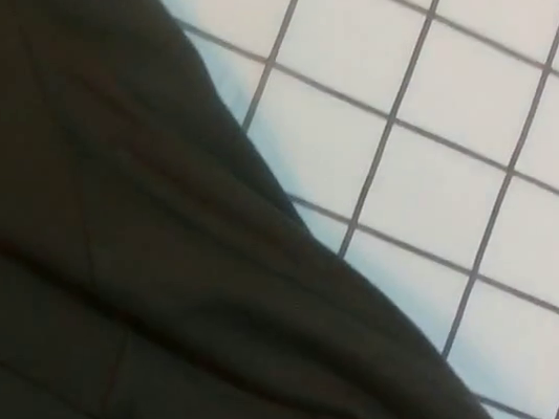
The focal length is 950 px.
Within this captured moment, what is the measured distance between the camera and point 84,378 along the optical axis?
300 millimetres

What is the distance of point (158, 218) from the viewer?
1.025 feet

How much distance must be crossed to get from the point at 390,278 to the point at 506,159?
6.1 cm

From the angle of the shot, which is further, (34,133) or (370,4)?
(370,4)

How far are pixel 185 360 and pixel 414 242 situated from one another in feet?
0.299

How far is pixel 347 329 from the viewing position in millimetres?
324

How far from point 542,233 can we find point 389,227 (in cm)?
5.8

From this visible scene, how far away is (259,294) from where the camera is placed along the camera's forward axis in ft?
1.044

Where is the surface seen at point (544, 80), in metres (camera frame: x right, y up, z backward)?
(0.094, 0.046, -0.358)

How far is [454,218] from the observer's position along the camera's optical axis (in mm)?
343

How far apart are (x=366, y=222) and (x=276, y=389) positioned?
0.066 m

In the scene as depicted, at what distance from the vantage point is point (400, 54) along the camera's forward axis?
345 mm

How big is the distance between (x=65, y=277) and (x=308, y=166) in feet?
0.300

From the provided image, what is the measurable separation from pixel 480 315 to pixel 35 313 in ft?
0.507

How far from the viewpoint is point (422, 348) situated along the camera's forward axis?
325mm

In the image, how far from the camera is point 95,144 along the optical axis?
309 millimetres

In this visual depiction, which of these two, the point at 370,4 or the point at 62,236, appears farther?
the point at 370,4

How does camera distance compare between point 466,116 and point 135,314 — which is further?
point 466,116

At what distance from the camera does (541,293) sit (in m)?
0.348

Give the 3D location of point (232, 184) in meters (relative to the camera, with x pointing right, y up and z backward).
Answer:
(-0.016, 0.008, -0.321)

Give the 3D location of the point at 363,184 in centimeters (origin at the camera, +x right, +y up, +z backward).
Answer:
(2.9, 0.8, -33.5)
